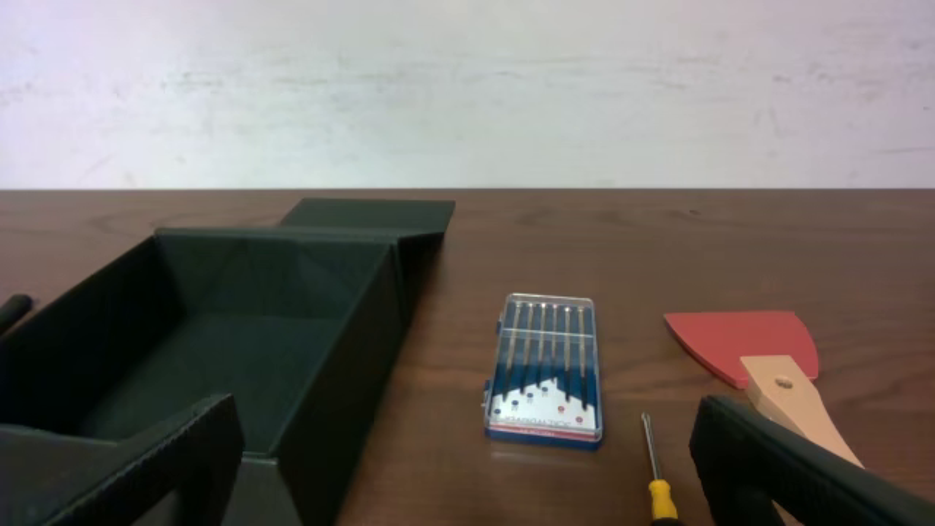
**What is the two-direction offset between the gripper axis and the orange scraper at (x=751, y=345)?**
0.200m to the right, 0.119m down.

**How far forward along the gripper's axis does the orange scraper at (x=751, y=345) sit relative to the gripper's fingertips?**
Roughly 0.204m.

